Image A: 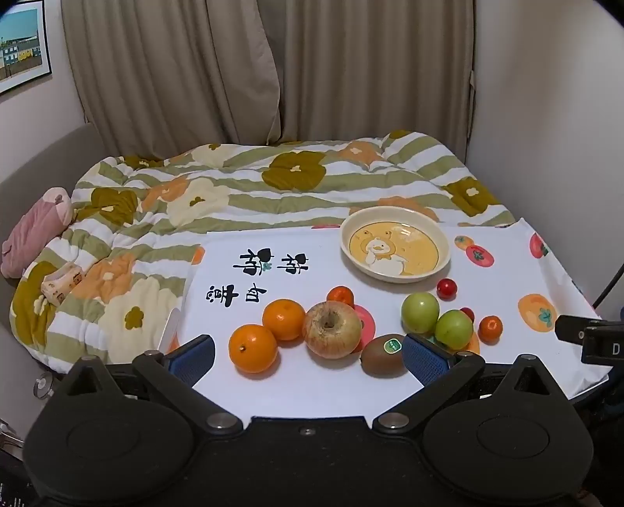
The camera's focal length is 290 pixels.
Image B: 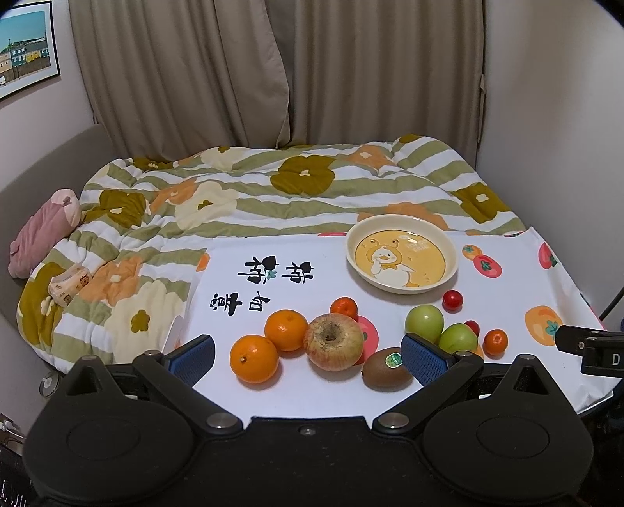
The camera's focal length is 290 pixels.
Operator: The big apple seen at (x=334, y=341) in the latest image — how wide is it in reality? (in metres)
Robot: 0.070 m.
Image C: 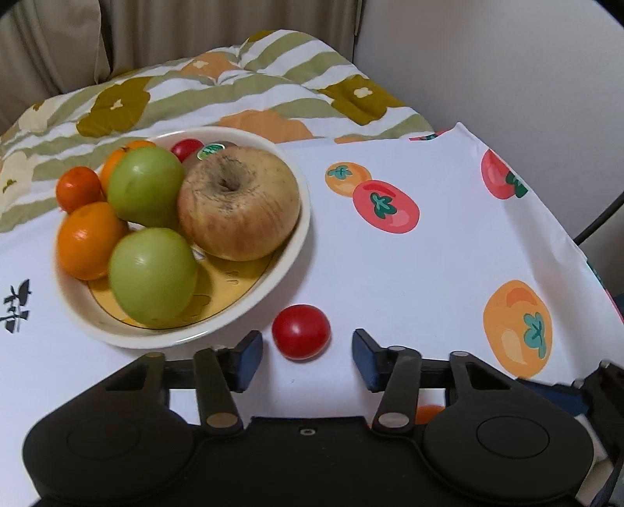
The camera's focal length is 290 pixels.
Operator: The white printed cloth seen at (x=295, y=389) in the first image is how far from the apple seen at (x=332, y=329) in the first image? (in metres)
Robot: 0.089 m.
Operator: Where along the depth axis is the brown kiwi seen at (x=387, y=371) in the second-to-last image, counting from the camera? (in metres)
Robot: 0.313 m.
